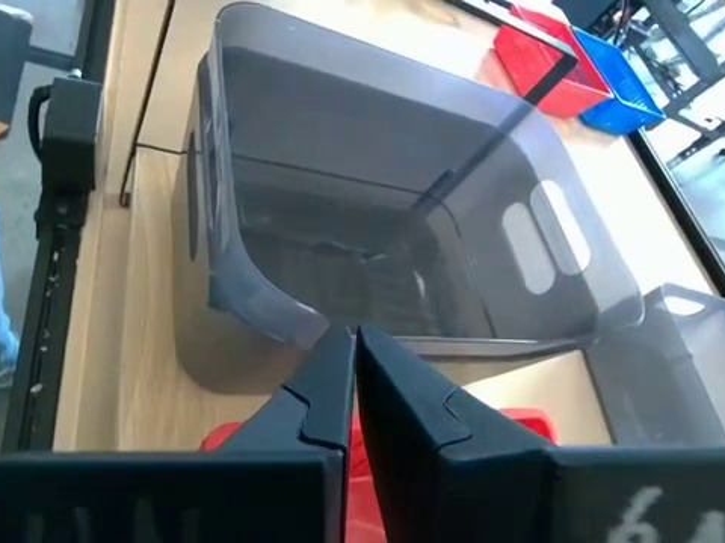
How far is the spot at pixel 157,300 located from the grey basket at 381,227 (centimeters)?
Around 14.6 centimeters.
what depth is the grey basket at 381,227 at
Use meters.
Around 0.322 meters.
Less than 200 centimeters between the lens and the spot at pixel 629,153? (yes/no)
Yes.
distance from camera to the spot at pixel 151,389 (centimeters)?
Around 24.0 centimeters.
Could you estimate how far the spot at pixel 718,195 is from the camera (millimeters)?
Around 3548 millimeters.
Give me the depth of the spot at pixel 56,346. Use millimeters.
Around 233 millimeters.
